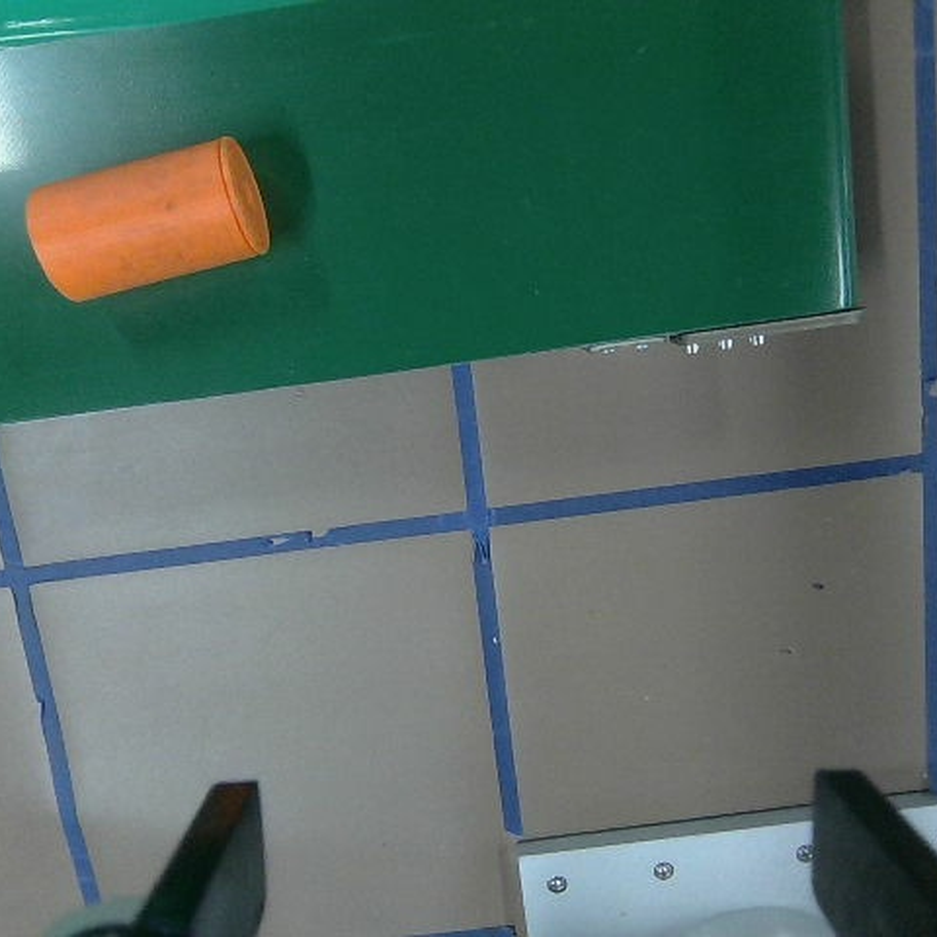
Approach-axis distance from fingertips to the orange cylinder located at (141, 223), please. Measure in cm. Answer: 20.6
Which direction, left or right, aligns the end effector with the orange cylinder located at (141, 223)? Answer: left
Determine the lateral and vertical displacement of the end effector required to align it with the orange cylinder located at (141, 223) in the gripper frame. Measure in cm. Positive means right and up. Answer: -13.7, 13.1
